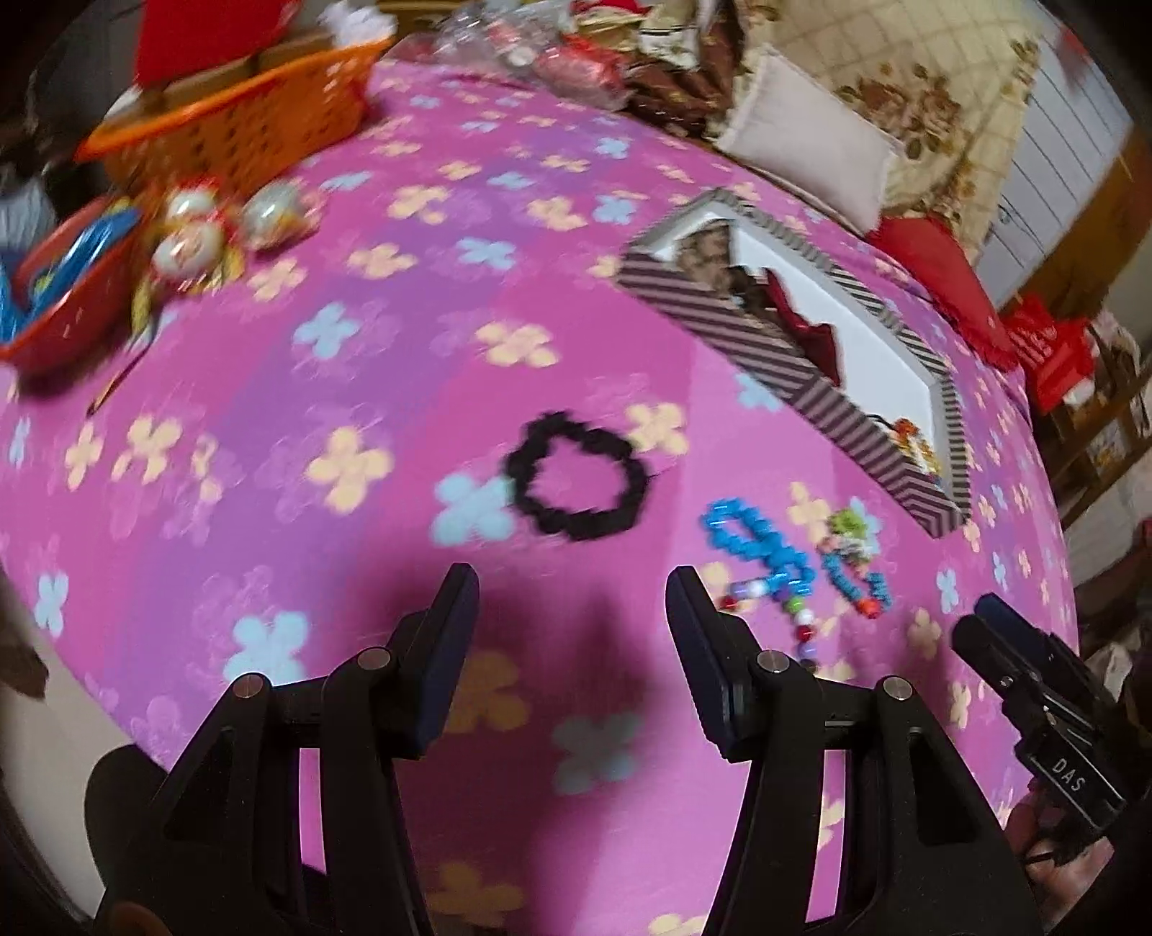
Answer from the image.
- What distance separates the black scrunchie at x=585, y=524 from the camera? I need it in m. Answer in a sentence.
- From the viewpoint of this photo, the black scrunchie at x=585, y=524 is 0.198 m away.
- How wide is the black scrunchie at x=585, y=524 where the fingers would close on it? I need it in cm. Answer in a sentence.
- Edge to edge, the black scrunchie at x=585, y=524 spans 6.6 cm.
